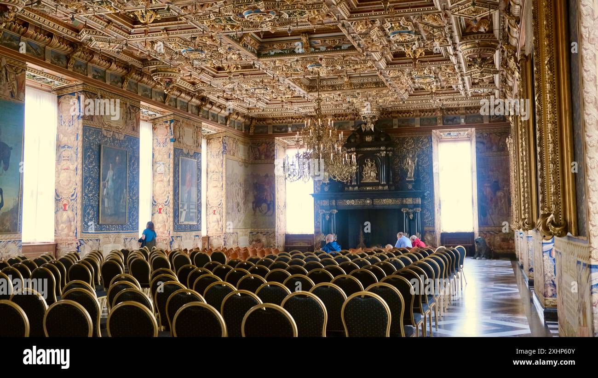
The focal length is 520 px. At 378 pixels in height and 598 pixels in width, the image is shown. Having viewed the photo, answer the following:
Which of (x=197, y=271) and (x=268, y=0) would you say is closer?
(x=197, y=271)

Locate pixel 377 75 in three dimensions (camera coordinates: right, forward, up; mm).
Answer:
(2647, 17719, 3835)

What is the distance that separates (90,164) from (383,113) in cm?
1290

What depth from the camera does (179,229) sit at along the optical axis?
18484mm

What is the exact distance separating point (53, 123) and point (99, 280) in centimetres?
688

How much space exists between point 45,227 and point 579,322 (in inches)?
522

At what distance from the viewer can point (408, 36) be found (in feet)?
43.0

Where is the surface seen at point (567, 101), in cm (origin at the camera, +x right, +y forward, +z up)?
(244, 477, 79)

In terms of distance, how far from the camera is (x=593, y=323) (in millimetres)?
4137

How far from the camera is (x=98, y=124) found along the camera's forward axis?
14641 mm

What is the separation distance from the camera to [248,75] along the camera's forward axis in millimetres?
16875

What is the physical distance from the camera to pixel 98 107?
14.7 meters

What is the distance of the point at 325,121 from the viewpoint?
48.4 ft

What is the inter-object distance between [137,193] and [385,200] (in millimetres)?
10462

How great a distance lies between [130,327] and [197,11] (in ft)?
28.7

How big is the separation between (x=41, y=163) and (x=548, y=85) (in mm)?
12951

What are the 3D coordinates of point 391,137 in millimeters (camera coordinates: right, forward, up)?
(4020, 22766, 2214)

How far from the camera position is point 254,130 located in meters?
24.4

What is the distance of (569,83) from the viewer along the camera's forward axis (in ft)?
15.7

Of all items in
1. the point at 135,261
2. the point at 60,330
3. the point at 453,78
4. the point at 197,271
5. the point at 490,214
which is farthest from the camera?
the point at 490,214

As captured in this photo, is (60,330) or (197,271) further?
(197,271)

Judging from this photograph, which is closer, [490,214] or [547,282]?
[547,282]

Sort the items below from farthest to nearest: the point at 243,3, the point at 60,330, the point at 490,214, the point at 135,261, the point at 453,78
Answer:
1. the point at 490,214
2. the point at 453,78
3. the point at 243,3
4. the point at 135,261
5. the point at 60,330
